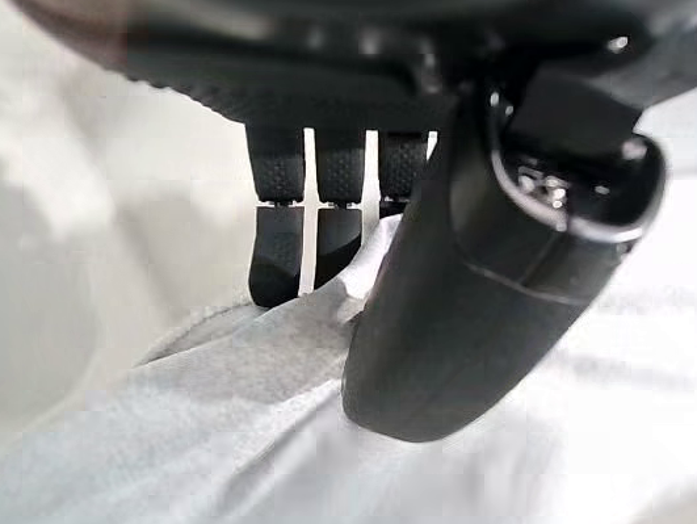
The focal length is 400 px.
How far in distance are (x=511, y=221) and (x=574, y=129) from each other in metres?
0.01

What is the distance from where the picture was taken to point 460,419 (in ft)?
0.27

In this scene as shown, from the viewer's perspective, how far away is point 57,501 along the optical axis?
12.0cm

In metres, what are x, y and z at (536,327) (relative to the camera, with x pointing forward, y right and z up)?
(0.065, 0.032, -0.011)

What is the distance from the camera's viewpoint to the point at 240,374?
4.23 inches

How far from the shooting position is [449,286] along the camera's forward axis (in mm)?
63

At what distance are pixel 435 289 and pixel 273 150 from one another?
0.07 metres

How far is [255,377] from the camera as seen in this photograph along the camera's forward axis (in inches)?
4.20

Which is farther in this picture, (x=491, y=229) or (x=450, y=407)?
(x=450, y=407)

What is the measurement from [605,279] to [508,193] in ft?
0.07

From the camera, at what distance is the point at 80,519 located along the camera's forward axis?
121 mm

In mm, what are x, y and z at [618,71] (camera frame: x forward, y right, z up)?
(46, 33, 23)

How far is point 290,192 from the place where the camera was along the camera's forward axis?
12.5 centimetres

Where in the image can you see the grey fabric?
[213,455]

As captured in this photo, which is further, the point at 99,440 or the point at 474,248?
the point at 99,440

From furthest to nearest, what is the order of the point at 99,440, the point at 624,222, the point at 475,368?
the point at 99,440
the point at 475,368
the point at 624,222

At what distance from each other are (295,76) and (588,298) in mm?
57

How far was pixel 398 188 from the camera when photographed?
125 millimetres
